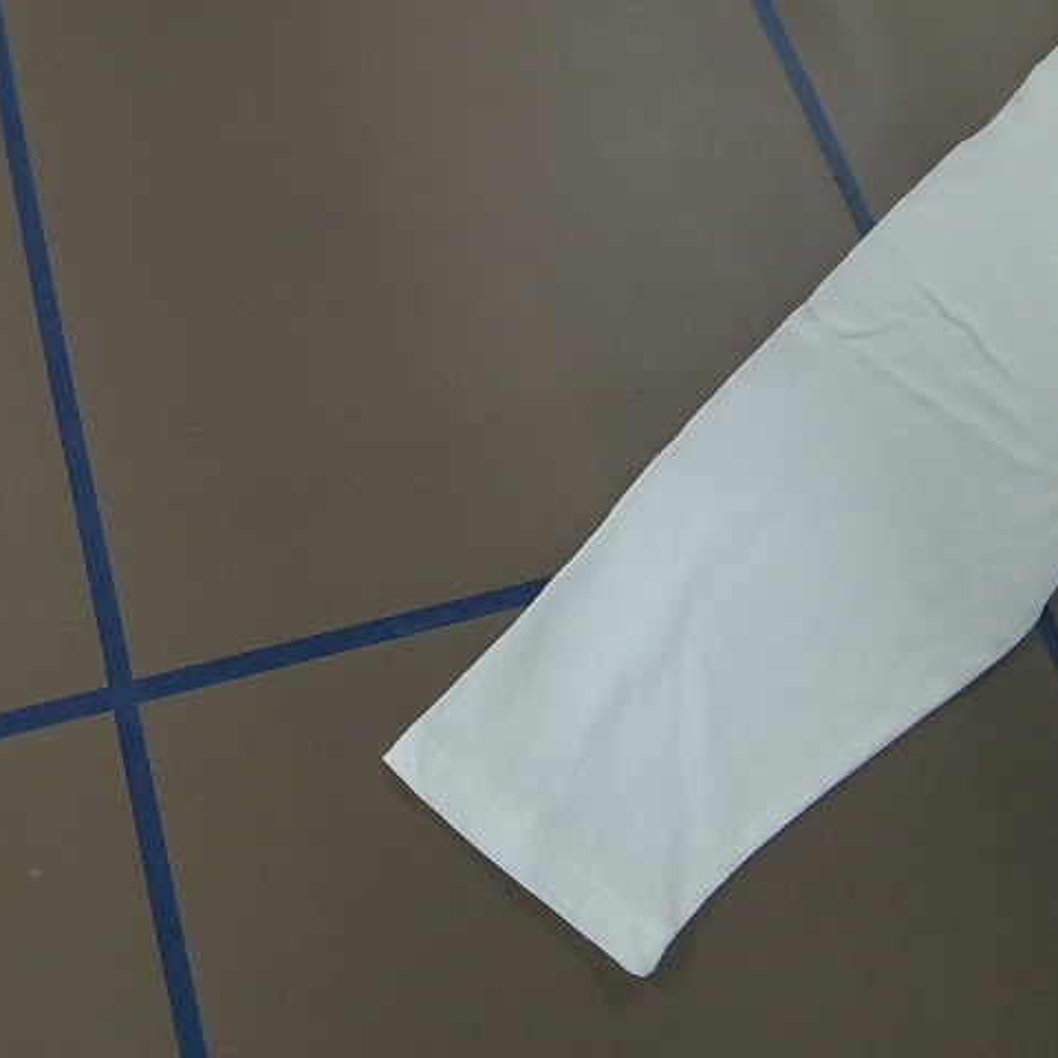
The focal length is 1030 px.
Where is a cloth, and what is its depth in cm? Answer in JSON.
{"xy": [860, 523], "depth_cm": 46.3}
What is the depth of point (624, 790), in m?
0.421
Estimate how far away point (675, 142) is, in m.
0.520
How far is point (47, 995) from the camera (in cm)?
38.5
